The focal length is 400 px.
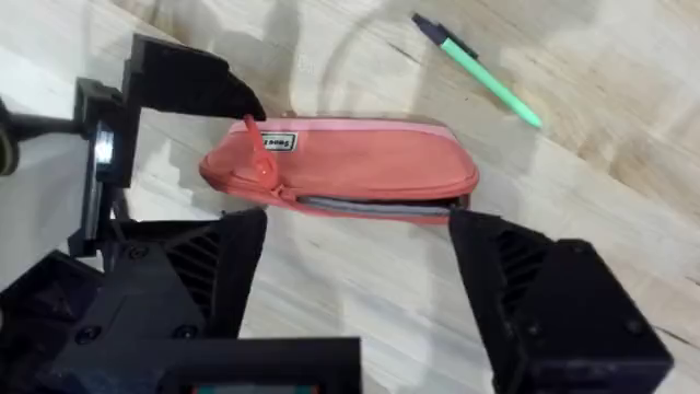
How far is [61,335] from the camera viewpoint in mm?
477

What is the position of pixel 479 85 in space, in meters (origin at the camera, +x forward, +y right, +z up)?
(0.351, 0.109, 0.093)

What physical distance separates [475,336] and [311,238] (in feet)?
0.703

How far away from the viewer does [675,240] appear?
383mm

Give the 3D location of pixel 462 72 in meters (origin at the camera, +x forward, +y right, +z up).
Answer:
(0.349, 0.093, 0.103)

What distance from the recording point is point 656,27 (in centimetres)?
32.1

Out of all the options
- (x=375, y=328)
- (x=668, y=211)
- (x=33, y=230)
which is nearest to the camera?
(x=33, y=230)

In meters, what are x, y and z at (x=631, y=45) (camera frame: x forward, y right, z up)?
(0.328, 0.227, 0.120)

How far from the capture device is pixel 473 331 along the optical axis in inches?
17.53

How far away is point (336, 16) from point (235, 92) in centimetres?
12.0

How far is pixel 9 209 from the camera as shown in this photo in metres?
0.163

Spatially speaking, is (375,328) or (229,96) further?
(375,328)

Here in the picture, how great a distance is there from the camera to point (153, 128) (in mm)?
397

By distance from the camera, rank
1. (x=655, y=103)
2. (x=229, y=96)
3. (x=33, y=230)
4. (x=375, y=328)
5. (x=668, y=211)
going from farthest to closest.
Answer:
(x=375, y=328)
(x=668, y=211)
(x=655, y=103)
(x=229, y=96)
(x=33, y=230)

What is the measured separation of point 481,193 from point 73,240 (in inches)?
12.87

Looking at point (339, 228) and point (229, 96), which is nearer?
point (229, 96)

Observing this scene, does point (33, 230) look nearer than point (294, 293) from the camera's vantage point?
Yes

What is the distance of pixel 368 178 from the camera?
0.303 m

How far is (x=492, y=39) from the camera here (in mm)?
337

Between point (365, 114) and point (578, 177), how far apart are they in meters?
0.205

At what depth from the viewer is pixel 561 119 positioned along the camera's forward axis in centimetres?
35.4

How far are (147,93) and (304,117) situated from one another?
6.05 inches

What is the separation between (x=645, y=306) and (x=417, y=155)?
0.305 m
